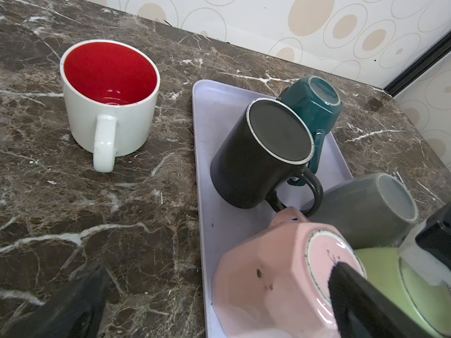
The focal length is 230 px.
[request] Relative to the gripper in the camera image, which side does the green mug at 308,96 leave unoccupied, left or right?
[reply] Left.
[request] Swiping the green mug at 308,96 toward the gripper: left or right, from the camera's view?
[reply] Left.
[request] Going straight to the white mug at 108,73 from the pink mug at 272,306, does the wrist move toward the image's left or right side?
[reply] Left.
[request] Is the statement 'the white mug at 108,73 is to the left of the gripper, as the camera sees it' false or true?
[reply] True.
